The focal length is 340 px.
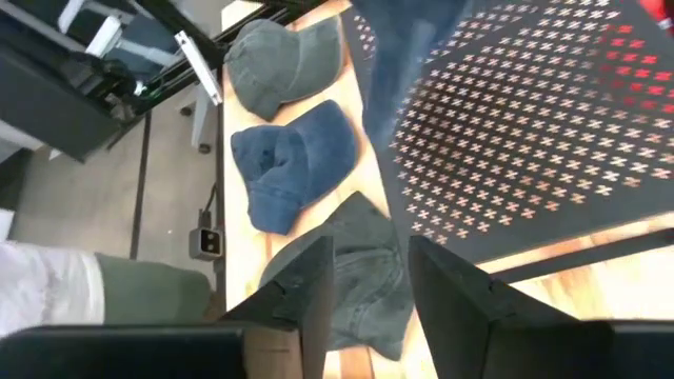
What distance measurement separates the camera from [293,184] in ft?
1.658

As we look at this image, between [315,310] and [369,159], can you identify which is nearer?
[315,310]

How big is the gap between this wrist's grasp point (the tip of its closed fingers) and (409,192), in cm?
18.8

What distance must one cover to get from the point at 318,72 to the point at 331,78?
0.080 feet

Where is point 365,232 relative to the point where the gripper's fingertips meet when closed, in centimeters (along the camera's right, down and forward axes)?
(1.8, 3.6, 31.7)

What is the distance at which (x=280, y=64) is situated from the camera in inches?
23.16

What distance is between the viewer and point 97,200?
2.740 m

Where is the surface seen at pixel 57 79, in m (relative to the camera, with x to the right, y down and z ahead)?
(-2.160, -0.823, 2.558)

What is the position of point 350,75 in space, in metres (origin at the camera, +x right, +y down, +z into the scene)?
(0.012, -0.191, 0.577)

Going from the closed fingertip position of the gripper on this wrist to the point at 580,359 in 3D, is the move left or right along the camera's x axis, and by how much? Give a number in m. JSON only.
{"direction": "right", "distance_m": 0.017}

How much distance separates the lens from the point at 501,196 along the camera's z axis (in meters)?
0.256

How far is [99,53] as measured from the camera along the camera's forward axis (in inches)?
53.78

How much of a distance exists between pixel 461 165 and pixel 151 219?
2.460 metres

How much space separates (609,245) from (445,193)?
0.198 m

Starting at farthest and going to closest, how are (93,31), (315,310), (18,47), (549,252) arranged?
(18,47) > (93,31) > (549,252) > (315,310)

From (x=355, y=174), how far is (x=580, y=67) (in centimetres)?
30.3

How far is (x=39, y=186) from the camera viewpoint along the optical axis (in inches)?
132.99

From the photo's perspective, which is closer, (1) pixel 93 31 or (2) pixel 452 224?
(2) pixel 452 224

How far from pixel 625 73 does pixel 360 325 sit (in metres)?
0.331

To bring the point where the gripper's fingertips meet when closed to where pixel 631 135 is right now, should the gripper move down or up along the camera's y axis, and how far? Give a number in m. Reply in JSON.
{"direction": "up", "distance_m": 0.055}

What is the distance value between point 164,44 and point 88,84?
3.421ft

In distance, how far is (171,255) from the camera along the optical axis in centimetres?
206.7

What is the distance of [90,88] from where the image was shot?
0.758 m

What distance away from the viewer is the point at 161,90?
2.765 feet

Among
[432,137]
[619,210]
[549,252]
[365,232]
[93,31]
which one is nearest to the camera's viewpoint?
[619,210]

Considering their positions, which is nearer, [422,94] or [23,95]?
[422,94]

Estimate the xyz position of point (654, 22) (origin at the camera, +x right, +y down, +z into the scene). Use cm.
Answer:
(22.7, -12.1, 24.8)
